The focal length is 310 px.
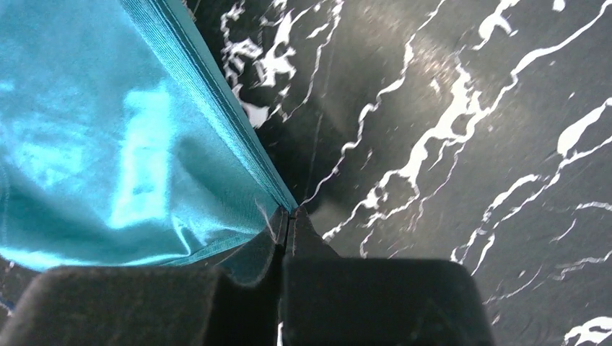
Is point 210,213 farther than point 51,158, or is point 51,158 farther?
point 51,158

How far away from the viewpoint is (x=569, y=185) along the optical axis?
0.16m

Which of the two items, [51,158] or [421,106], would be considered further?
[51,158]

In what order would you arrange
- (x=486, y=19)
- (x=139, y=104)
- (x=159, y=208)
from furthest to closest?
(x=159, y=208) > (x=139, y=104) > (x=486, y=19)

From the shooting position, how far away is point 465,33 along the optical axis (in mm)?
153

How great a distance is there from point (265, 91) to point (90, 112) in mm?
126

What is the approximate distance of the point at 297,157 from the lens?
0.631 feet

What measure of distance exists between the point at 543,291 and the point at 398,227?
94 millimetres

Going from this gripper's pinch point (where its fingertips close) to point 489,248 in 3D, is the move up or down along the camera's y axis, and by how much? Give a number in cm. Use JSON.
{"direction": "down", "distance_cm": 2.5}

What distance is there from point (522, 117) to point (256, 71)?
5.68 inches

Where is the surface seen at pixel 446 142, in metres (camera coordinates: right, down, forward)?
(0.077, -0.019, 0.171)

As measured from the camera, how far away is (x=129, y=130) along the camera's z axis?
20.7 cm

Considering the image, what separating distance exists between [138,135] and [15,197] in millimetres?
133

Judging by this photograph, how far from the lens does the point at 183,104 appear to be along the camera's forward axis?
0.628ft

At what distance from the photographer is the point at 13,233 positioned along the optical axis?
237mm

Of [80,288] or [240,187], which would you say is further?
[240,187]

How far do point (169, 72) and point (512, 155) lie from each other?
199 millimetres

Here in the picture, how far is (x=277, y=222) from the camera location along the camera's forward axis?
0.12m

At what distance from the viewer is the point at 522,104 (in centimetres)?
15.7

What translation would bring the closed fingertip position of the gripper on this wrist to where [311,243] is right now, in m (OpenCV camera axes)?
(0.009, 0.003, -0.053)

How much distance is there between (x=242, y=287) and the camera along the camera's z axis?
0.04m

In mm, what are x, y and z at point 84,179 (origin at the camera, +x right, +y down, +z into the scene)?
(-166, 3, 232)

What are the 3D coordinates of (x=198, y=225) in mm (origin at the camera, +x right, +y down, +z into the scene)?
(-76, 34, 217)

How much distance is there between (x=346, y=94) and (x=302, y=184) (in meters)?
0.06

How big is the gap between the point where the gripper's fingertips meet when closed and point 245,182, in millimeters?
61

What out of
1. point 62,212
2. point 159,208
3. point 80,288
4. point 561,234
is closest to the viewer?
point 80,288

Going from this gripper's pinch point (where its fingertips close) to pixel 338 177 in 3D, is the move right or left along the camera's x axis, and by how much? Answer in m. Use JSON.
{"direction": "right", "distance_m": 0.027}
